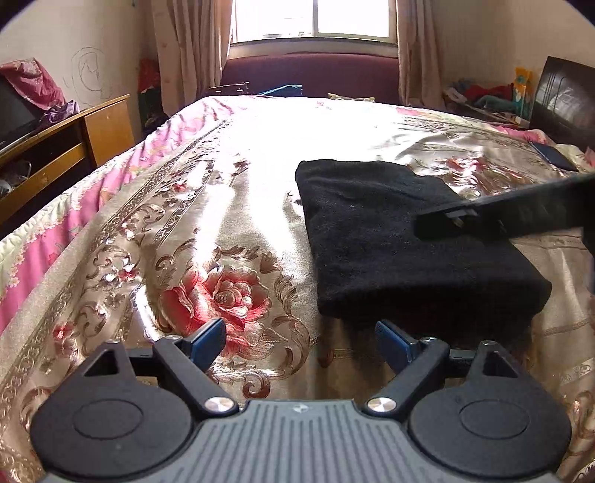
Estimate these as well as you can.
Is the floral bedspread seen at (x=223, y=208) further back in the scene than the maroon sofa seen at (x=312, y=78)? -> Nope.
Which of these is closer to the viewer: point (x=378, y=169) or the black pants seen at (x=402, y=237)? -> The black pants seen at (x=402, y=237).
How far does the maroon sofa seen at (x=312, y=78) sit from the floral bedspread seen at (x=223, y=208)? [cm] -> ~189.7 cm.
Which is the more distant of point (x=128, y=90) and point (x=483, y=188)? -> Point (x=128, y=90).
